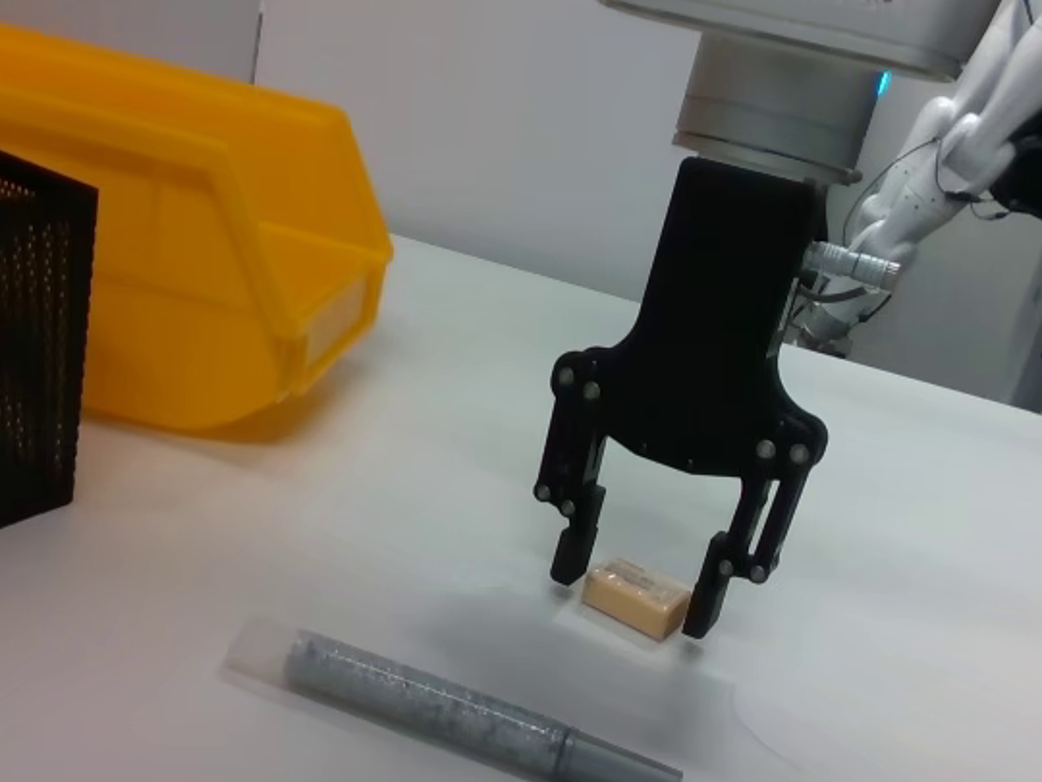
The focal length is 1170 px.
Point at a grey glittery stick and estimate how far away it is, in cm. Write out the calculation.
Pixel: (329, 669)
Edges: (473, 752), (493, 698)
Span in the image = √((493 - 473)² + (752 - 698)²) = 58 px
Actual span ≈ 1.5 cm
Distance from the camera = focal length · actual span / span in the image = 1170 · 1.5 / 58 = 30.3 cm
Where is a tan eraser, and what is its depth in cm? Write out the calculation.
Pixel: (633, 595)
Edges: (591, 574), (685, 620)
Span in the image = √((685 - 591)² + (620 - 574)²) = 105 px
Actual span ≈ 3.6 cm
Distance from the camera = focal length · actual span / span in the image = 1170 · 3.6 / 105 = 40.1 cm
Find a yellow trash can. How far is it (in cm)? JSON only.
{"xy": [242, 250], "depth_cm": 42.5}
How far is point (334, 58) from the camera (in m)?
0.83
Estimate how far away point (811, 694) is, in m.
0.39
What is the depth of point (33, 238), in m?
0.34
